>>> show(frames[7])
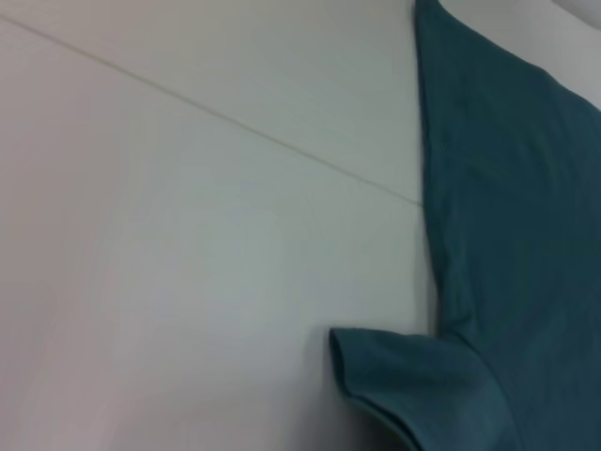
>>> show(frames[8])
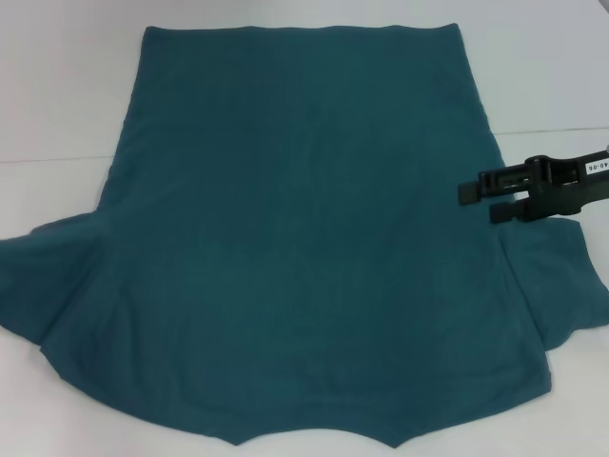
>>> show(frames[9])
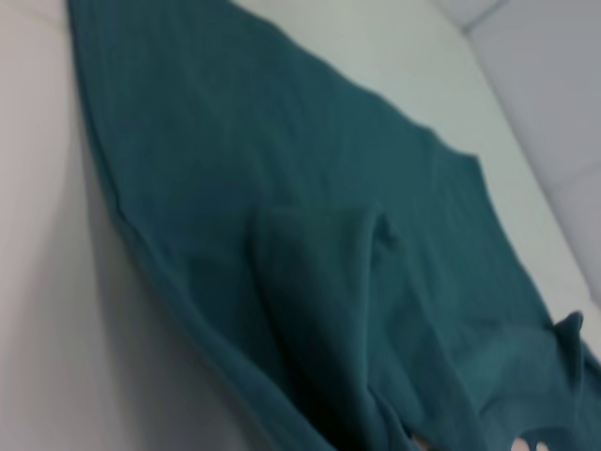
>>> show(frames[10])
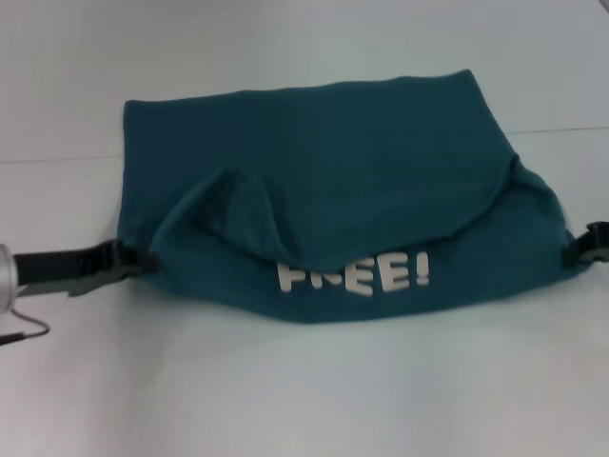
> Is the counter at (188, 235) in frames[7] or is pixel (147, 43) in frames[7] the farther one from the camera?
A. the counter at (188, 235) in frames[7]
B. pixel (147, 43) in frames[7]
B
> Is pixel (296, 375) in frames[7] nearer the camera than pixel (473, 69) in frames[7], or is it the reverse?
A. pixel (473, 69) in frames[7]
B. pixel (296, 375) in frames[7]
B
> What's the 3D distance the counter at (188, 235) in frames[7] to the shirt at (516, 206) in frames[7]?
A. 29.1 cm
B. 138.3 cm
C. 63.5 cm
A
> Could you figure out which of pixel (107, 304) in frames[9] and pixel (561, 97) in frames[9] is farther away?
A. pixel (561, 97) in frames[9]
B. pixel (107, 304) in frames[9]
A
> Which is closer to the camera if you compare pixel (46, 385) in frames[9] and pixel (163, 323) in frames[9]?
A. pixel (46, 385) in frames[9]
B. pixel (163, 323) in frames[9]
A
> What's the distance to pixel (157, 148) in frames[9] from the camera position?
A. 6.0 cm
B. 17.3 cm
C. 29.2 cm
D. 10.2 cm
C
